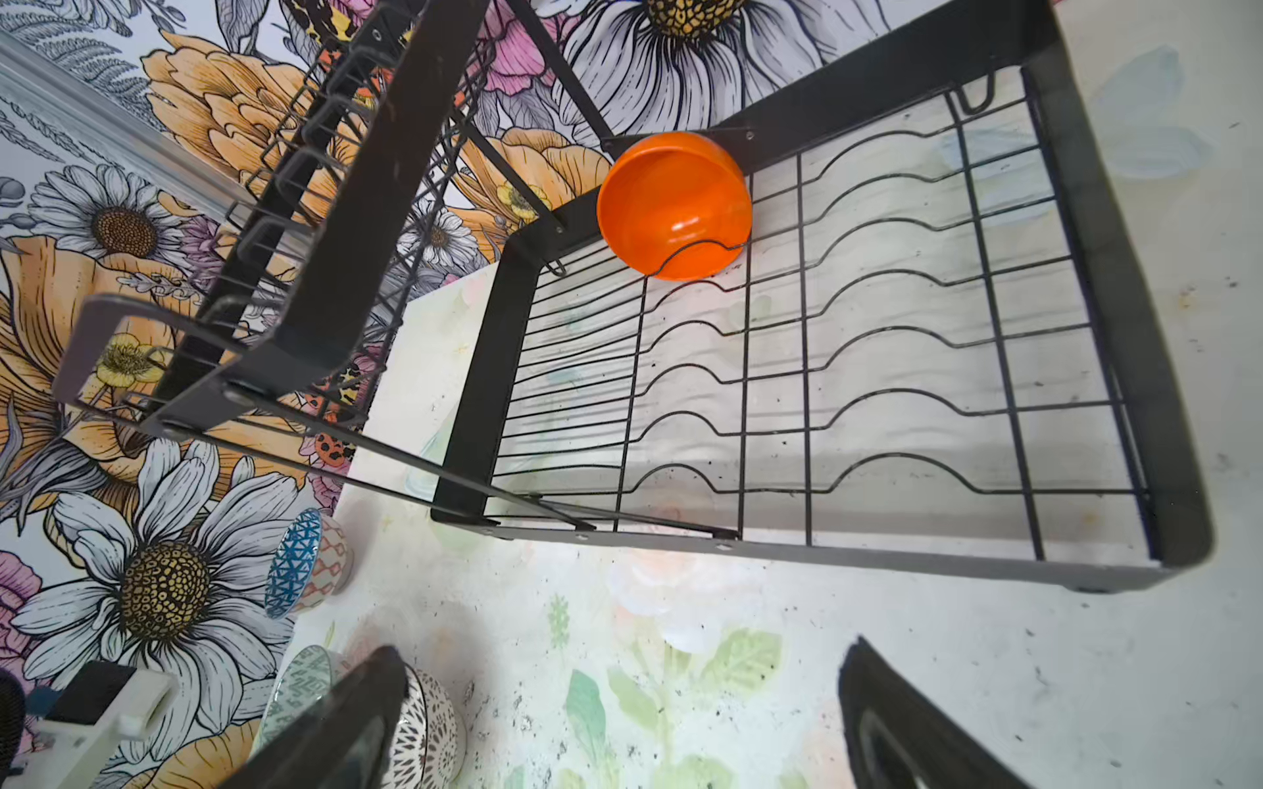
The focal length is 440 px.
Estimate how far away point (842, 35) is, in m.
0.334
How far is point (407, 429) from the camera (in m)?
0.583
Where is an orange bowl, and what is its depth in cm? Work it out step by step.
Position in the image: (673, 201)
Opposite edges: (597, 206), (751, 206)
Apparent size = 751 - 597 = 154 px
Physical size ~ 10.8 cm
Depth = focal length * physical size / apparent size = 440 * 10.8 / 154 = 30.9 cm
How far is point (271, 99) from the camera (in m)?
0.467
